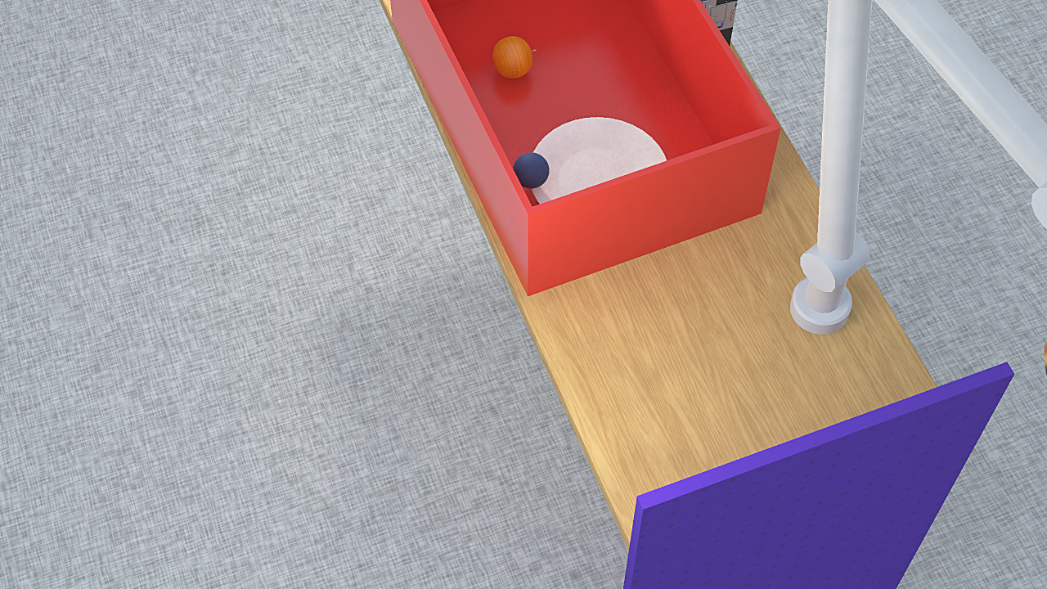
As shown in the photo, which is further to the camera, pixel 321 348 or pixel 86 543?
pixel 321 348

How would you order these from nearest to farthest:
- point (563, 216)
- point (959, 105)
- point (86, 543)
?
point (563, 216) < point (86, 543) < point (959, 105)

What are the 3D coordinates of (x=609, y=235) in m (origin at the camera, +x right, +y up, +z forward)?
(0.129, 0.089, 2.358)

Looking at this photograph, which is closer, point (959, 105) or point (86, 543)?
point (86, 543)

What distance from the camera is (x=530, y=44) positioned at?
266.9 centimetres

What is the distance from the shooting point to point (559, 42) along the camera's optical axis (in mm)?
2671

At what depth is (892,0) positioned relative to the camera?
179.8cm

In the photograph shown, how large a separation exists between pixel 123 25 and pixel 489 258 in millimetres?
1037

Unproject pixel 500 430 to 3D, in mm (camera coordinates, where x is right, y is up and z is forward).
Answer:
(-45, -260, 3016)

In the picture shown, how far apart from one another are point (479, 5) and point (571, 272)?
57.8 cm

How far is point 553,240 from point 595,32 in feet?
1.745

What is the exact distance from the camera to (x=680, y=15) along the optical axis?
2508 millimetres

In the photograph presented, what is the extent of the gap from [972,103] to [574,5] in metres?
1.067

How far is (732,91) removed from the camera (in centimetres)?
240.5

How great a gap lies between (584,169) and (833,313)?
1.524 feet

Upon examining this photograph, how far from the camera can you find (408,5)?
2525 mm

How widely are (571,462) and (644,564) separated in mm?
805

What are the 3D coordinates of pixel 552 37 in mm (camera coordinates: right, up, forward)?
(49, 436, 2678)

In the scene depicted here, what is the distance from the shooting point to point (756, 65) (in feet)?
11.445

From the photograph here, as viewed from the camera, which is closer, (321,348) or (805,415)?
(805,415)

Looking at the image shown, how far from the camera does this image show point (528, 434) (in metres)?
3.011

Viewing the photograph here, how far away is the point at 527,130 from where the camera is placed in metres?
2.573

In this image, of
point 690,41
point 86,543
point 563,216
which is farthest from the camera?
point 86,543
